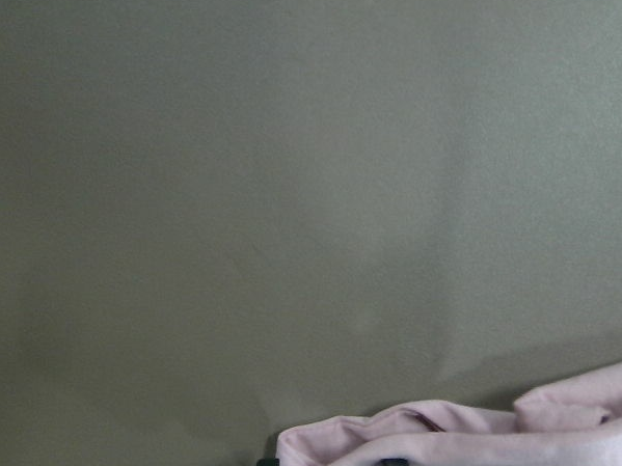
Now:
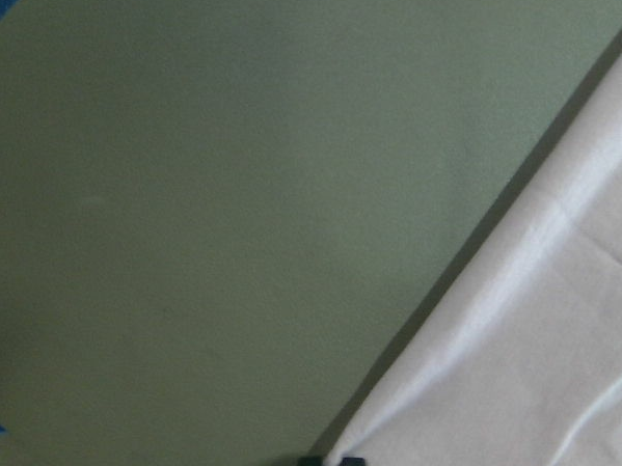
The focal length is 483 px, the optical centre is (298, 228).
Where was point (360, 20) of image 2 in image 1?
[140, 128]
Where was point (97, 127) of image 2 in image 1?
out of view
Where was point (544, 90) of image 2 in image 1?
[334, 175]
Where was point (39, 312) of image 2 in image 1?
out of view
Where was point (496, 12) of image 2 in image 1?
[278, 102]
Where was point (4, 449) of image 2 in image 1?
out of view
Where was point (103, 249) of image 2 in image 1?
out of view
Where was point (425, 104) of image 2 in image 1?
[214, 204]
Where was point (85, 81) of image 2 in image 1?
out of view
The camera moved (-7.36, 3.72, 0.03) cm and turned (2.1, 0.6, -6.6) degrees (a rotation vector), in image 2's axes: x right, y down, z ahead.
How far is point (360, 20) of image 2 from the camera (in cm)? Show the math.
Match in image 1: (140, 128)
Lens distortion: small
Corrected for the turn = (140, 128) rotated by (-2.1, -0.6, 6.6) degrees = (147, 128)
Parallax in x = 147 - 360 = -213 px
Pixels from centre = 147 - 298 = -151 px
Depth = (focal length * move right - pixels from centre * move ahead) / parallax = (483 * (-7.36) - (-151) * 0.03) / (-213) = (-3554.88 - (-4.53)) / (-213) = -3550.35 / (-213) = 16.7 cm
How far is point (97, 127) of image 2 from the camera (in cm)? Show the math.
Match in image 1: out of view, so can't triangulate
Depth by eye ≈ 16.0 cm
